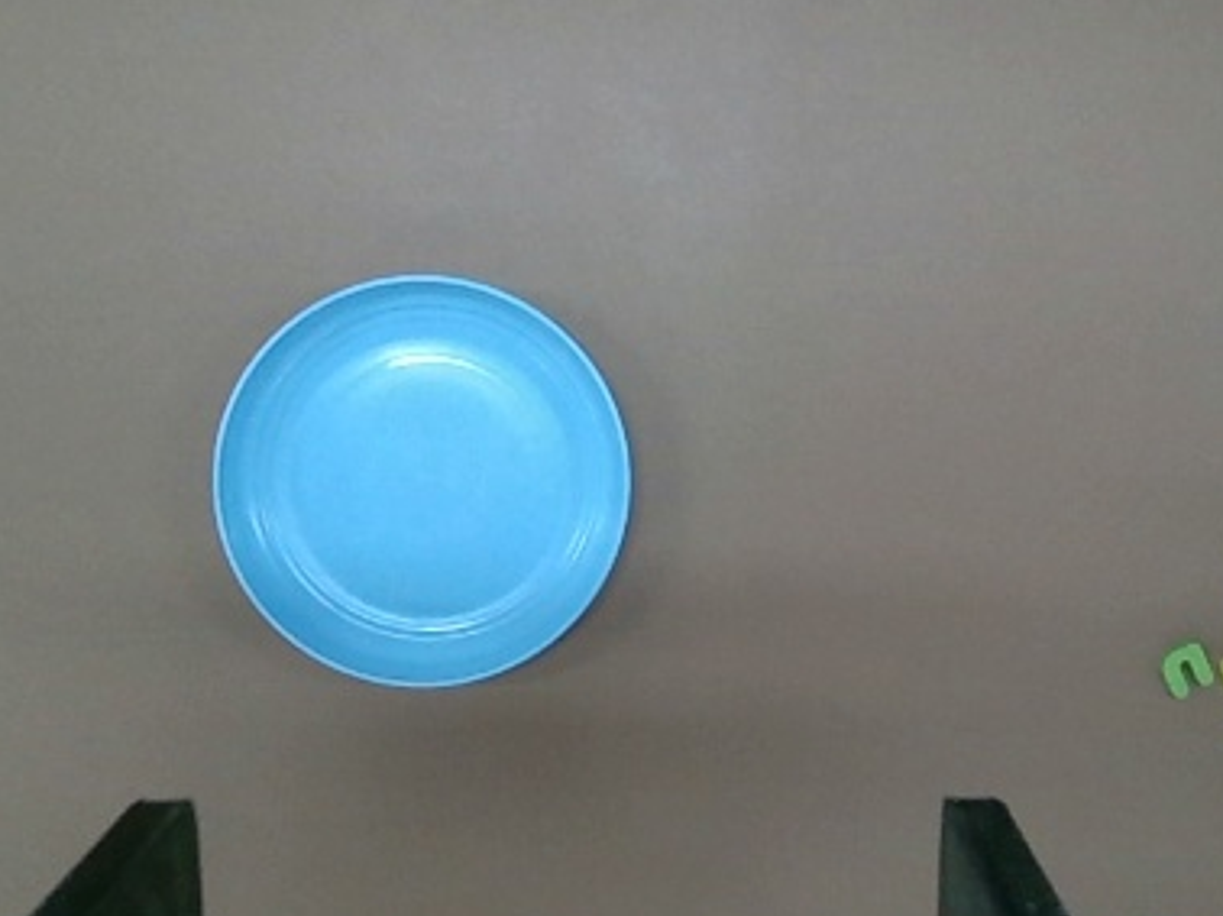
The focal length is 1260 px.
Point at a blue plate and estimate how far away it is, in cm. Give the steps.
Pixel: (425, 451)
Edges: (215, 480), (629, 480)
Apparent size = 629 − 215 = 414 px
Actual size ≈ 19.7 cm
Depth = focal length × actual size / apparent size = 1260 × 19.7 / 414 = 60.0 cm
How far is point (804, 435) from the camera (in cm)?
63.0
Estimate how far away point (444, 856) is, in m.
0.63
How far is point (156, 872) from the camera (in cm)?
13.6
